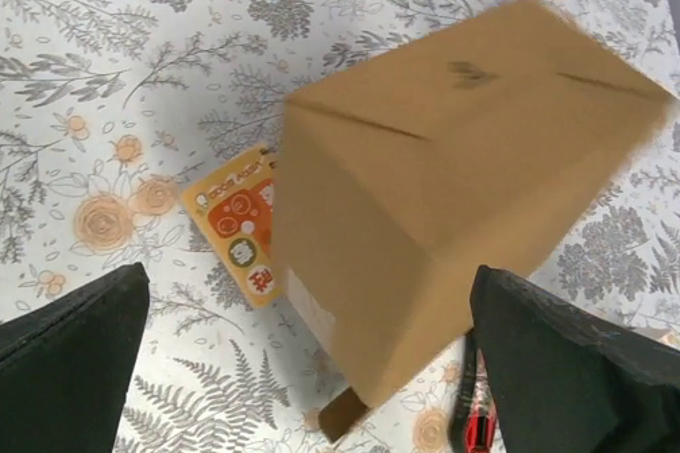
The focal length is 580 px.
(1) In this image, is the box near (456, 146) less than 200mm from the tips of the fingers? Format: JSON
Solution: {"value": true}
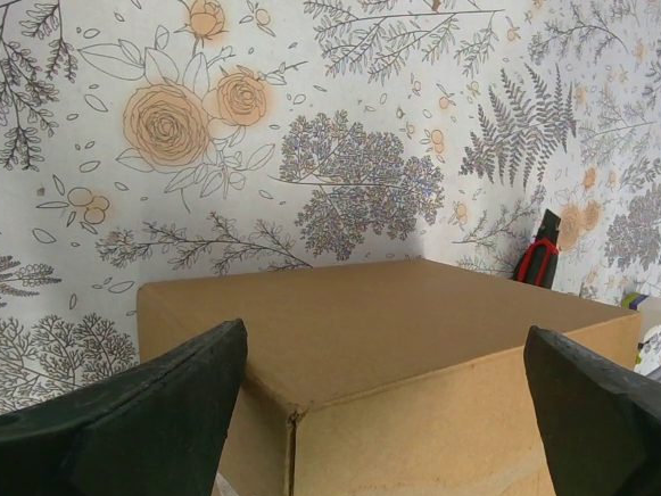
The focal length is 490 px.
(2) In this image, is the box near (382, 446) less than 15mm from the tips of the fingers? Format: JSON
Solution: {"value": false}
